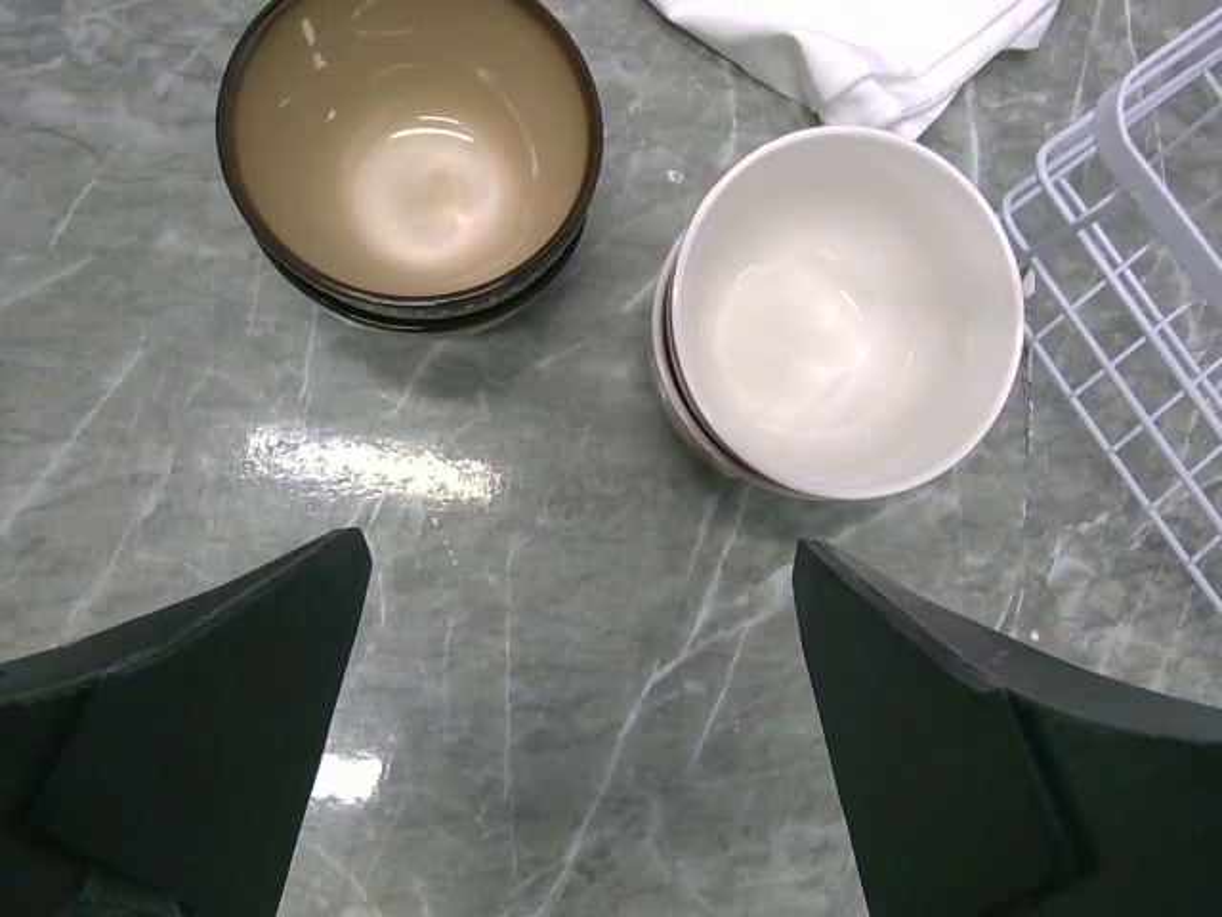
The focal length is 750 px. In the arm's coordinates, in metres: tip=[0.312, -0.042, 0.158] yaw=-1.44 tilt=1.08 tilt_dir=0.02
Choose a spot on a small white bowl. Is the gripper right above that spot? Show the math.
Small white bowl: pixel (846, 291)
Spot straight below the gripper: (518, 575)
Gap right in the picture ≈ 0.116 m
Gap up in the picture ≈ 0.106 m
Picture right, in the arm's axes = (cos(yaw), sin(yaw)) = (cos(-1.44), sin(-1.44)) = (0.130, -0.991)
Picture up, in the arm's axes = (-sin(yaw), cos(yaw)) = (0.991, 0.130)
Move = gap right × picture right + gap up × picture up = 0.116 × (0.130, -0.991) + 0.106 × (0.991, 0.130) = (0.120, -0.101) m
Goal = tip + move = (0.312, -0.042) + (0.120, -0.101) = (0.432, -0.143) m
Distance to move = √(0.120² + (-0.101)²) = 0.157 m
Lined up (within 0.02 m)? 0.157 ≥ 0.02, so no
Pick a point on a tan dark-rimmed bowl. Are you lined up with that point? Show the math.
Tan dark-rimmed bowl: pixel (409, 148)
Spot straight below the gripper: (518, 575)
Gap right in the picture ≈ -0.047 m
Gap up in the picture ≈ 0.149 m
Picture right, in the arm's axes = (cos(yaw), sin(yaw)) = (cos(-1.44), sin(-1.44)) = (0.130, -0.991)
Picture up, in the arm's axes = (-sin(yaw), cos(yaw)) = (0.991, 0.130)
Move = gap right × picture right + gap up × picture up = -0.047 × (0.130, -0.991) + 0.149 × (0.991, 0.130) = (0.142, 0.066) m
Goal = tip + move = (0.312, -0.042) + (0.142, 0.066) = (0.454, 0.024) m
Distance to move = √(0.142² + 0.066²) = 0.157 m
Lined up (within 0.02 m)? 0.157 ≥ 0.02, so no
